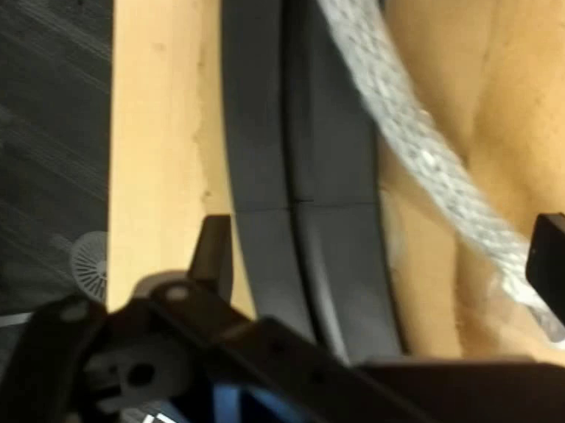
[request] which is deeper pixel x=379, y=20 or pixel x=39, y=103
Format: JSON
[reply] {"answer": "pixel x=39, y=103"}
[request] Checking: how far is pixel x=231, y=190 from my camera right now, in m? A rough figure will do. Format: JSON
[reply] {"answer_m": 0.24}
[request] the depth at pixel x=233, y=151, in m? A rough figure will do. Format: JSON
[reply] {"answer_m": 0.23}
